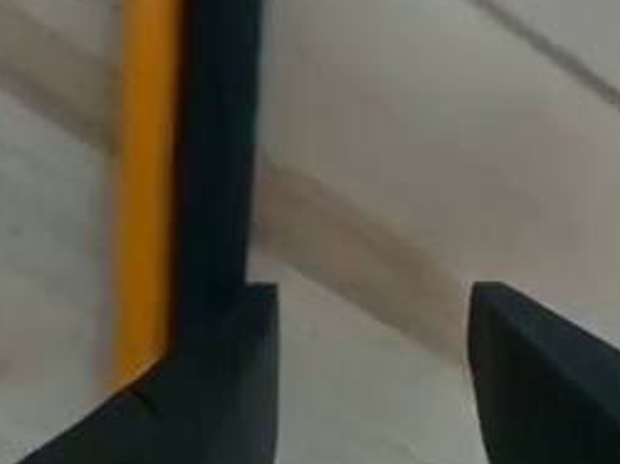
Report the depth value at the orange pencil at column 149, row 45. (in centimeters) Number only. 10.5
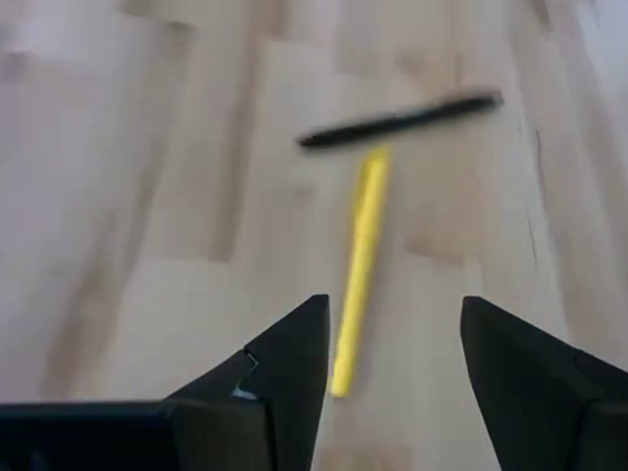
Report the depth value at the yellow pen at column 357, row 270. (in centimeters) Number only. 20.9
